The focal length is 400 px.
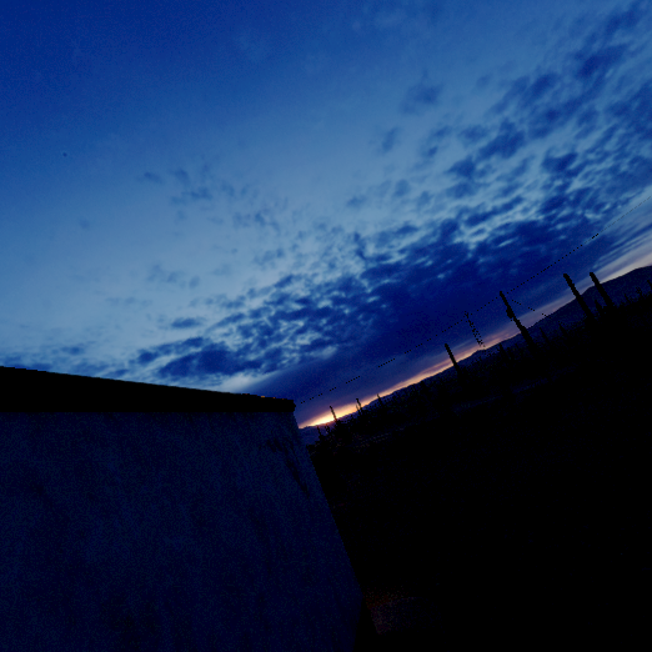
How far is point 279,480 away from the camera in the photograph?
20.7ft

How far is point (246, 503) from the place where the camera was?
192 inches

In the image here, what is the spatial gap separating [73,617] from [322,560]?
5.19 metres

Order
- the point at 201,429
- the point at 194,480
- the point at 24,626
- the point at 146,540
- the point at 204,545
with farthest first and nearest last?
the point at 201,429 → the point at 194,480 → the point at 204,545 → the point at 146,540 → the point at 24,626

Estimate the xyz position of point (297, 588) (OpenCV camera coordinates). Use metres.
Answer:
(-0.39, 3.55, 5.19)

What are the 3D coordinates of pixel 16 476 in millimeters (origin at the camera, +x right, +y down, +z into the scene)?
(-1796, 890, 2270)

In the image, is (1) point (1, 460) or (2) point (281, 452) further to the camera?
(2) point (281, 452)

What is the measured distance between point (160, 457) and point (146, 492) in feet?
1.38

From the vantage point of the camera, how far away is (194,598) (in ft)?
10.6

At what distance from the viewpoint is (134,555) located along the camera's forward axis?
9.28 feet

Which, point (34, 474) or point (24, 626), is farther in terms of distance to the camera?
point (34, 474)

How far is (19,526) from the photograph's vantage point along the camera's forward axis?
2.15 metres

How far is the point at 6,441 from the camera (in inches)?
90.8

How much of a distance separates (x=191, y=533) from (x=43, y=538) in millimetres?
1539

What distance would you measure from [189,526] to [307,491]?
14.0 ft

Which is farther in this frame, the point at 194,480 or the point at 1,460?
the point at 194,480

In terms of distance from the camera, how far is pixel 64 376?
2.84 meters

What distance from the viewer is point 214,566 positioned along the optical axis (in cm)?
367

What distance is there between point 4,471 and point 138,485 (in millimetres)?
1122

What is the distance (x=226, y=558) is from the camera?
3.92 meters

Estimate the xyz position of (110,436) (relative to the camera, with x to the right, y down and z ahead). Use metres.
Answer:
(-1.73, 0.91, 3.14)

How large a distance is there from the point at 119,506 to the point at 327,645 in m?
4.19

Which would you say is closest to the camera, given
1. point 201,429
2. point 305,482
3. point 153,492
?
point 153,492
